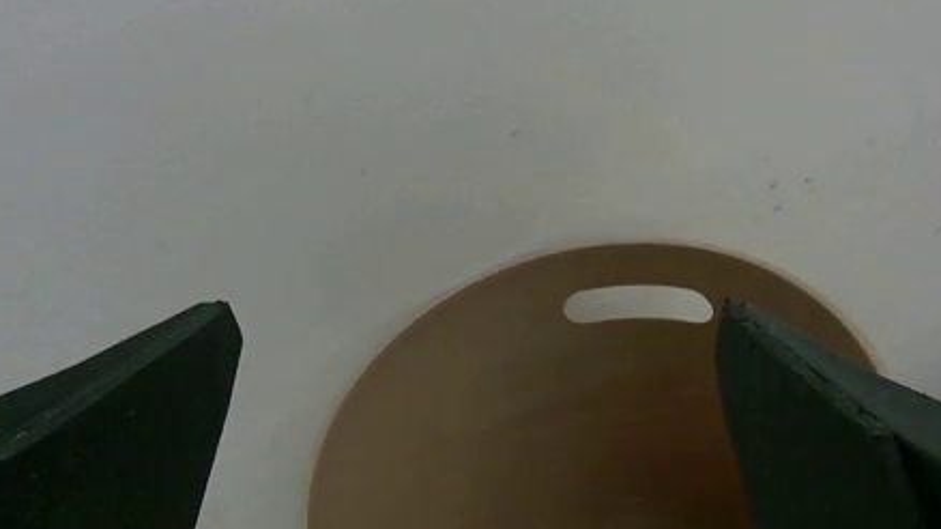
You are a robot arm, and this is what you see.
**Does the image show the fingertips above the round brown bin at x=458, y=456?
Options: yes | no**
yes

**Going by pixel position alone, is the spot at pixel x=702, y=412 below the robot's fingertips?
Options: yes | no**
yes

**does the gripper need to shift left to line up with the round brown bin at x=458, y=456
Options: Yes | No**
Yes

